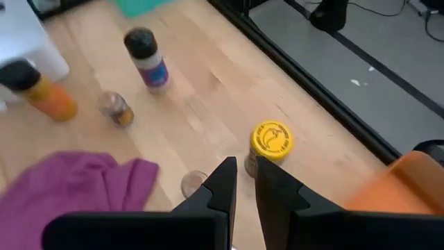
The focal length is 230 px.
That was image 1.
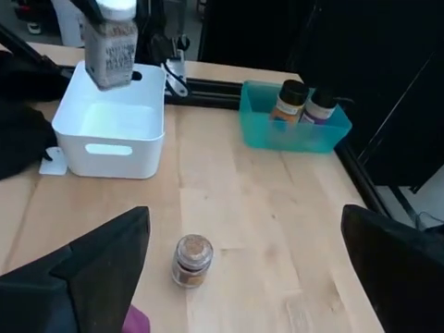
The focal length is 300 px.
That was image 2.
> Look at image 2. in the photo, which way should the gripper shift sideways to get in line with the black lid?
Right
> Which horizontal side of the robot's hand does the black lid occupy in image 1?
Left
